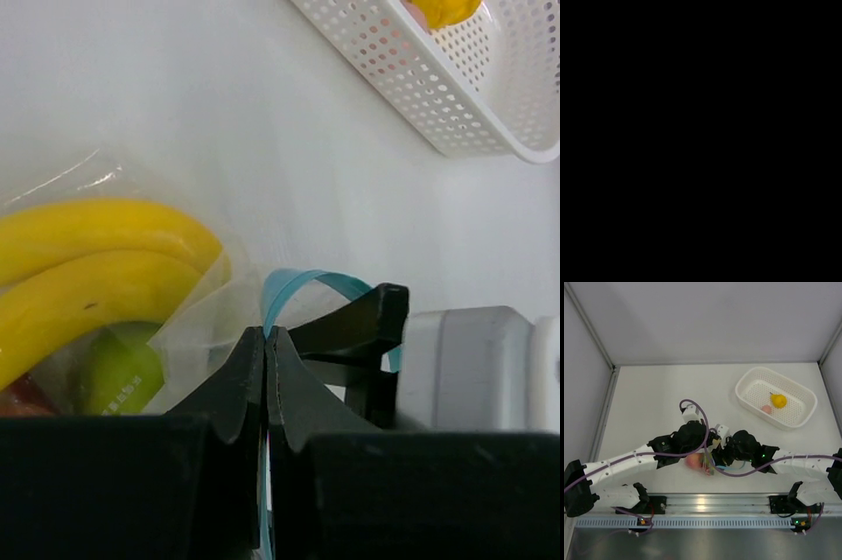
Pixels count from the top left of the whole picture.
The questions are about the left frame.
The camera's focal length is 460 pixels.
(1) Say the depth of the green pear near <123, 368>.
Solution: 0.224 m
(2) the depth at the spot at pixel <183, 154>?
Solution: 0.303 m
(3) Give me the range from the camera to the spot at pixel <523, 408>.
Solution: 0.086 m
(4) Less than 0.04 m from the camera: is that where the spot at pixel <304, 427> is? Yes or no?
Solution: no
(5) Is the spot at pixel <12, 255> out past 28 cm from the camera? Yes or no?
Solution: no
